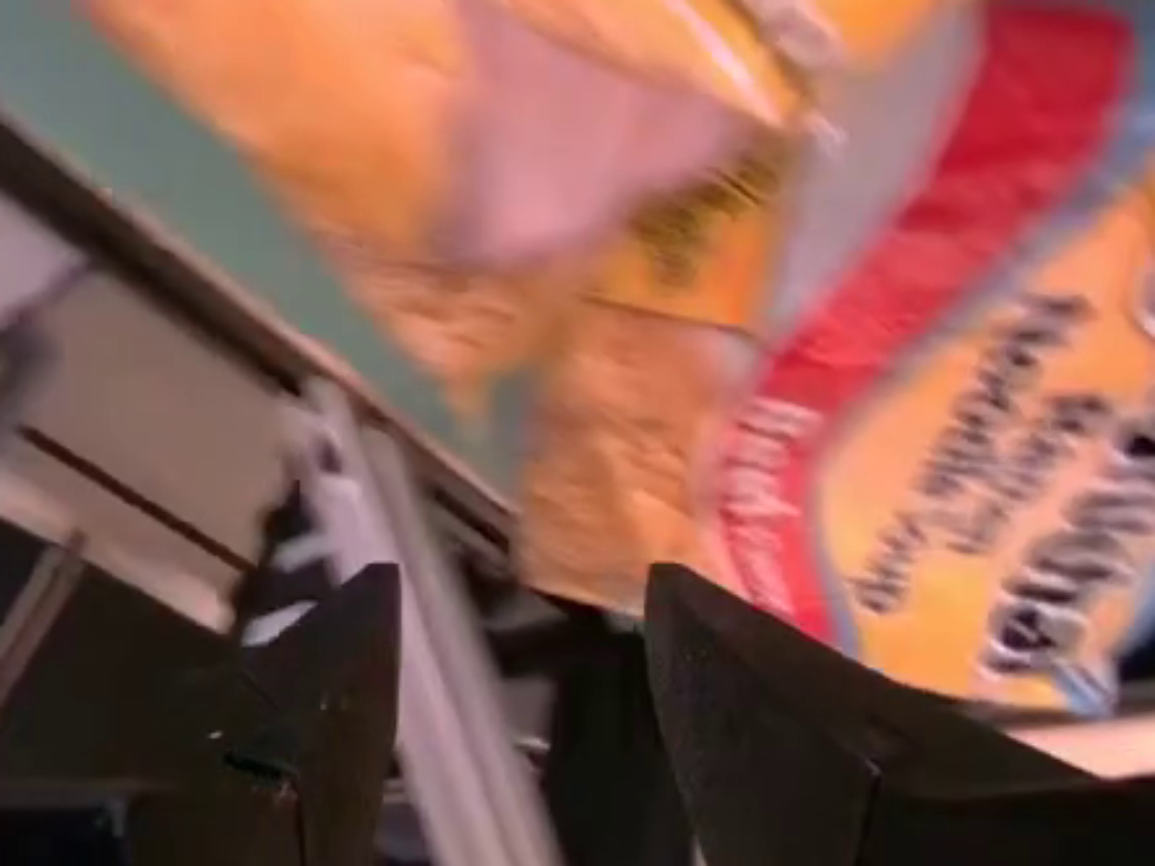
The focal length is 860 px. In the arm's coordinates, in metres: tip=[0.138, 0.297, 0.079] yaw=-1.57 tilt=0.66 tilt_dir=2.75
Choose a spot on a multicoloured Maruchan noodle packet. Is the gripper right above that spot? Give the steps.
Multicoloured Maruchan noodle packet: pixel (1044, 520)
Where the gripper would land: (646, 244)
Gap right in the picture ≈ 0.072 m
Gap up in the picture ≈ -0.015 m
Picture right, in the arm's axes = (cos(yaw), sin(yaw)) = (cos(-1.57), sin(-1.57)) = (0.001, -1.000)
Picture up, in the arm's axes = (-sin(yaw), cos(yaw)) = (1.000, 0.001)
Move = gap right · picture right + gap up · picture up = 0.072 · (0.001, -1.000) + (-0.015) · (1.000, 0.001) = (-0.015, -0.072) m
Target = tip + move = (0.138, 0.297) + (-0.015, -0.072) = (0.123, 0.225) m
Distance to move = √((-0.015)² + (-0.072)²) = 0.074 m
Lined up (within 0.02 m)? 0.074 ≥ 0.02, so no
